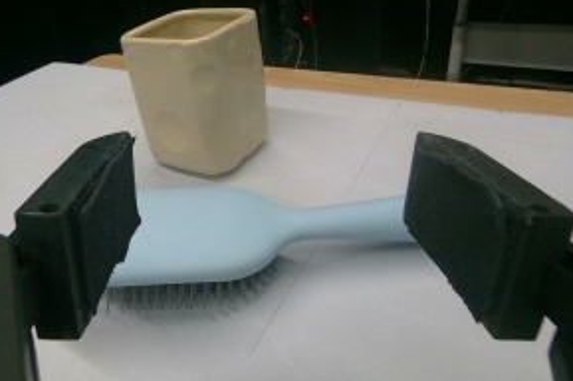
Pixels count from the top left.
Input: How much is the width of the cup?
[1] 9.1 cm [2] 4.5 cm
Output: 1
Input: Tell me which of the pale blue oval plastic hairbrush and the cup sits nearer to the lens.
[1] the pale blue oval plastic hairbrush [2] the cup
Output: 1
